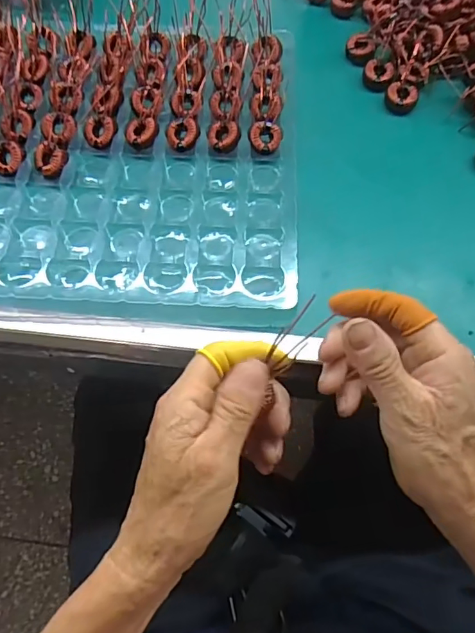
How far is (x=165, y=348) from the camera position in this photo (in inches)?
13.24

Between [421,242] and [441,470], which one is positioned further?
[421,242]

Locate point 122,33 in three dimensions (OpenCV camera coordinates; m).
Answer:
(-0.100, -0.247, 0.419)

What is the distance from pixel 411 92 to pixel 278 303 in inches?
9.71

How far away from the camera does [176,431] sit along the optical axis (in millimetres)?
243

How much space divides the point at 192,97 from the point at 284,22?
0.150m

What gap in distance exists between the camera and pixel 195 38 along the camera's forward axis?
426 mm

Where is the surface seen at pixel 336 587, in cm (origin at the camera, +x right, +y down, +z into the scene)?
(8.7, 23.8, 42.3)

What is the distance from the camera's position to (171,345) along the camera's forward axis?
0.336 meters

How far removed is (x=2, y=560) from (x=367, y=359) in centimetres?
93.7

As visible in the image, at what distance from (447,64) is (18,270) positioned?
0.407 m

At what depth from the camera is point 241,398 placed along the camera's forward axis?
0.837 ft

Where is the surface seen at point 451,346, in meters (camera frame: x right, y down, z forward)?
(0.116, 0.016, 0.262)

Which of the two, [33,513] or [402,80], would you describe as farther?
[33,513]

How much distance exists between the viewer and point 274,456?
0.278 m

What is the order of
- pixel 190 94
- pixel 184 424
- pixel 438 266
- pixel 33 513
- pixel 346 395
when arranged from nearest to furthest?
1. pixel 184 424
2. pixel 346 395
3. pixel 438 266
4. pixel 190 94
5. pixel 33 513

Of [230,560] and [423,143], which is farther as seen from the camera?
[423,143]

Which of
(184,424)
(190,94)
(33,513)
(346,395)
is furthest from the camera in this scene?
(33,513)

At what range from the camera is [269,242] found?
368 millimetres

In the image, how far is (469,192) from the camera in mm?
390

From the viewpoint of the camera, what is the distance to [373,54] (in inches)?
17.50

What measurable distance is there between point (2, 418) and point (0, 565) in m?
0.285

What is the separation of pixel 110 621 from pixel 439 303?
11.17 inches
